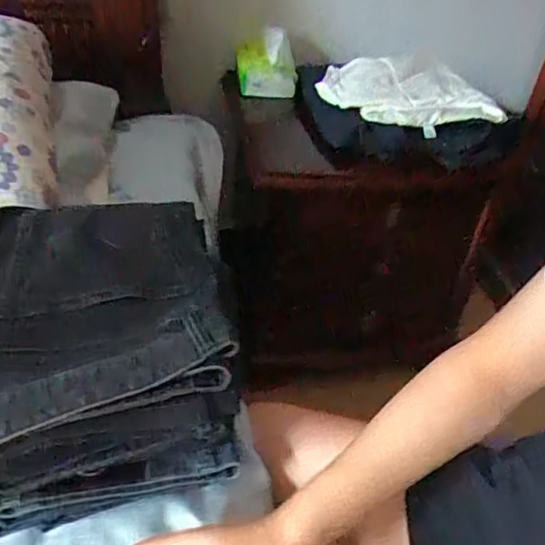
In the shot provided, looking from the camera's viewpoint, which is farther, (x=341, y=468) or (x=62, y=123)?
(x=62, y=123)

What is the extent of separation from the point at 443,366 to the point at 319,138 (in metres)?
0.543

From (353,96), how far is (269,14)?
0.189 meters

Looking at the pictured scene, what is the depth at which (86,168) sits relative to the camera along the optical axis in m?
0.735

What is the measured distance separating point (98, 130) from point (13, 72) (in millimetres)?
208

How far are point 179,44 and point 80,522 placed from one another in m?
0.632

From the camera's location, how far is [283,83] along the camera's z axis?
101.2cm

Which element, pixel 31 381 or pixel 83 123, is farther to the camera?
pixel 83 123

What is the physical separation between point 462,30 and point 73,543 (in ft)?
3.593

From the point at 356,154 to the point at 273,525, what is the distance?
606mm

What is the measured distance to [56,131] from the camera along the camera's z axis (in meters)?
0.703

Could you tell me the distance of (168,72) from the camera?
92.9 centimetres

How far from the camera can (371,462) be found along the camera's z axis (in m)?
0.404

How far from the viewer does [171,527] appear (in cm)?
44.5

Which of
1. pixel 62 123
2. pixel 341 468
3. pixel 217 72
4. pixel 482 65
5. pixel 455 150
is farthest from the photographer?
pixel 482 65

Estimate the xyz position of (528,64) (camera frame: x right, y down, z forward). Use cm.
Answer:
(54.7, -44.4, 118.2)

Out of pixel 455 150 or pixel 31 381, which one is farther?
pixel 455 150

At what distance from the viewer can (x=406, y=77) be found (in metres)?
0.955

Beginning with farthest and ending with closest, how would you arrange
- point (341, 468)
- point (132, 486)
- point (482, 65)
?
point (482, 65)
point (132, 486)
point (341, 468)

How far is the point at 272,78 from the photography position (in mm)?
999

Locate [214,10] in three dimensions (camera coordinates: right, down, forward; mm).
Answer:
(-80, -365, 769)

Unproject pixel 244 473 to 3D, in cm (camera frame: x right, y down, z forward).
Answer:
(-2.6, 18.2, 50.0)

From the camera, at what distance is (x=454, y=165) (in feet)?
2.844
